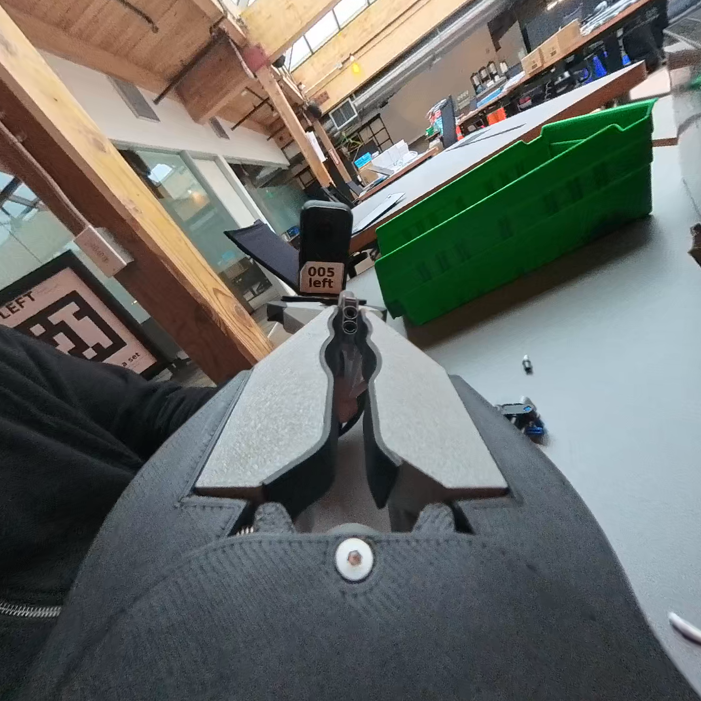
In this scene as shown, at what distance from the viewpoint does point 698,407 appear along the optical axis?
165 millimetres

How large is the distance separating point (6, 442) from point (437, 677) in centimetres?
38.6

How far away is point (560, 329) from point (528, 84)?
3909 millimetres

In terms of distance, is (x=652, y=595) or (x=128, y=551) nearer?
(x=128, y=551)

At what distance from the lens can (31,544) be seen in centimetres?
26.3

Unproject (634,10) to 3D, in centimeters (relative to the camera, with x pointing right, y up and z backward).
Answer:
(196.3, 235.7, -210.1)

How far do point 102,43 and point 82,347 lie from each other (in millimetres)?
4319

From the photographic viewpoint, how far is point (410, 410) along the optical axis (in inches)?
3.25

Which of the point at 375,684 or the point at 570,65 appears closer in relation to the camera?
the point at 375,684

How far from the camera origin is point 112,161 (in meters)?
0.856

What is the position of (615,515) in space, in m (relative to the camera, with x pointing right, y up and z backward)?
(0.124, -0.076, -0.150)

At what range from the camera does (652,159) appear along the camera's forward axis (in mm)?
287

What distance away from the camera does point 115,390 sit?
375 mm

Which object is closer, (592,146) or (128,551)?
(128,551)

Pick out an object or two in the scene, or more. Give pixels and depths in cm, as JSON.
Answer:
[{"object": "green bin", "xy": [515, 224], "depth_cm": 32.5}, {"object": "black pin", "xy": [528, 363], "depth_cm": 24.6}]

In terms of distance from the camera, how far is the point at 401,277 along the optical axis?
1.187 ft

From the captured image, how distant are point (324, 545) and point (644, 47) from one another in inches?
150.36

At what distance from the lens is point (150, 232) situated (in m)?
0.860
